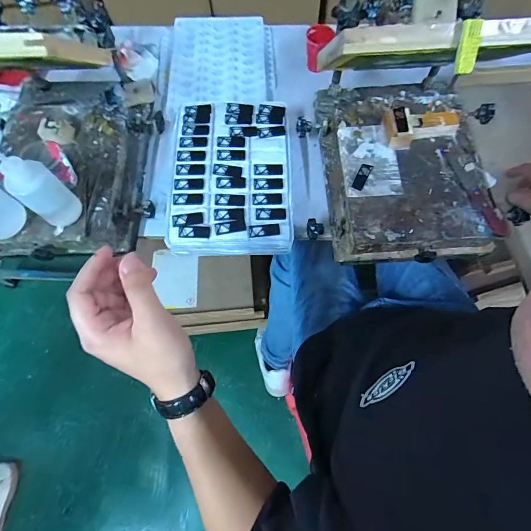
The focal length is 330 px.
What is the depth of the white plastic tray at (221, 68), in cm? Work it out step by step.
Opposite edges: (175, 19), (174, 118)
Actual size ≈ 23.3 cm
Size in the image = √((175 - 174)² + (118 - 19)²) = 99 px
Distance = focal length · actual size / size in the image = 330 · 23.3 / 99 = 77.7 cm
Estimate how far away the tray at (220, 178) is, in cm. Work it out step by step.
Opposite edges: (228, 101), (228, 254)
Actual size ≈ 29.1 cm
Size in the image = 254 - 101 = 153 px
Distance = focal length · actual size / size in the image = 330 · 29.1 / 153 = 62.8 cm
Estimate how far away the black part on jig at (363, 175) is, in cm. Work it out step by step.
Opposite edges: (368, 164), (355, 189)
Actual size ≈ 5.0 cm
Size in the image = √((368 - 355)² + (189 - 164)²) = 28 px
Distance = focal length · actual size / size in the image = 330 · 5.0 / 28 = 58.9 cm
